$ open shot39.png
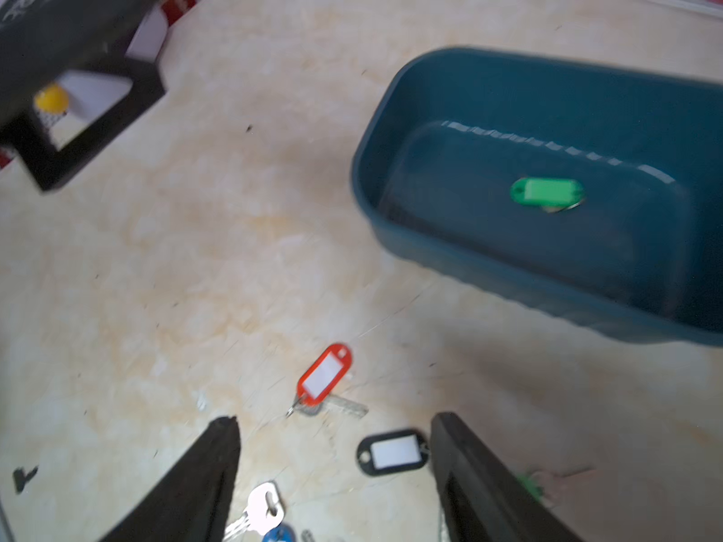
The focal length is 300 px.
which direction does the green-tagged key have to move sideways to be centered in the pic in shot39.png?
left
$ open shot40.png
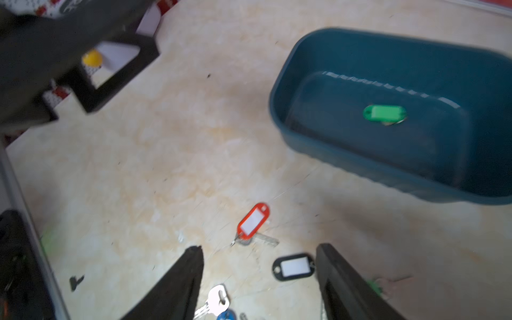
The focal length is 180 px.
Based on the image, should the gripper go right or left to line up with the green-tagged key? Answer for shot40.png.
right
